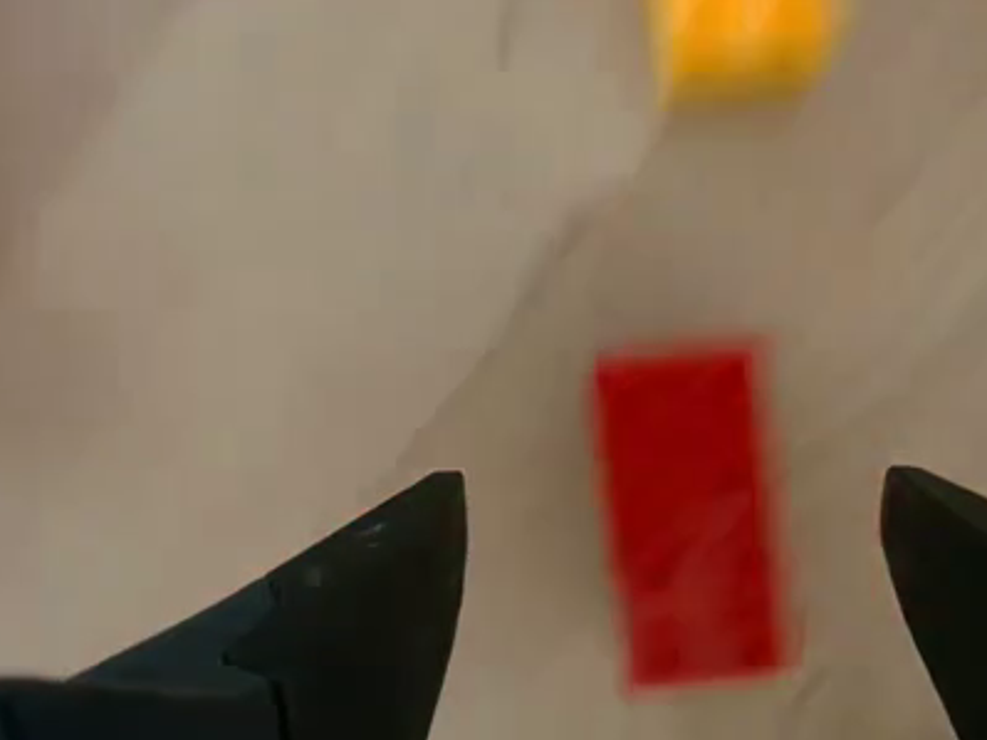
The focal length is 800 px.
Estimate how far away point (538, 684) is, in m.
0.16
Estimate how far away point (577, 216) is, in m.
0.16
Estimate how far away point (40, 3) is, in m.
0.15
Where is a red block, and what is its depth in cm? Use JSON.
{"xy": [686, 516], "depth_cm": 14.1}
